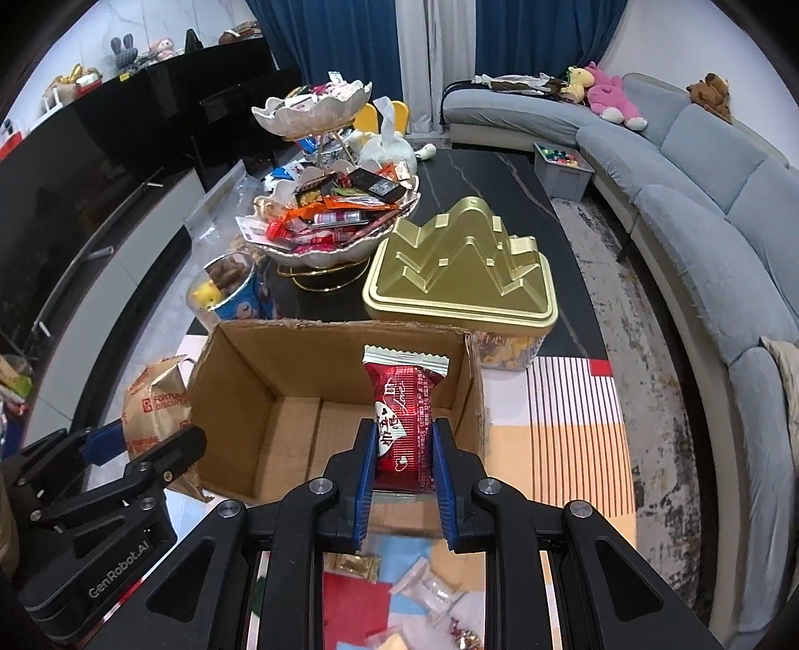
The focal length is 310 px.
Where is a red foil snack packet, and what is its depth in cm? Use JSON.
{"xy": [403, 378], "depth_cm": 11.9}
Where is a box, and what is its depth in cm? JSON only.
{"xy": [281, 396], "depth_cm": 36.2}
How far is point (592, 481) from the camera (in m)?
0.29
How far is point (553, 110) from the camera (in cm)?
118.8
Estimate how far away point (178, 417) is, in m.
0.13
